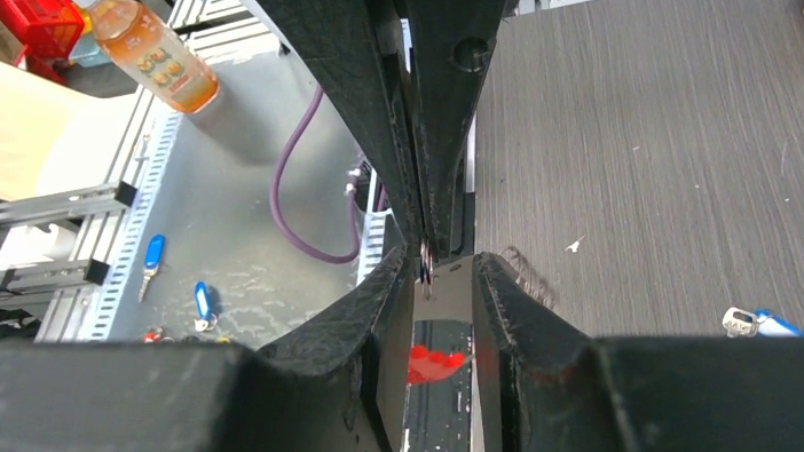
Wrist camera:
the red tag at column 434, row 365 distance along gripper axis (millimetres): 96
the red tag at column 434, row 365 lateral side: left
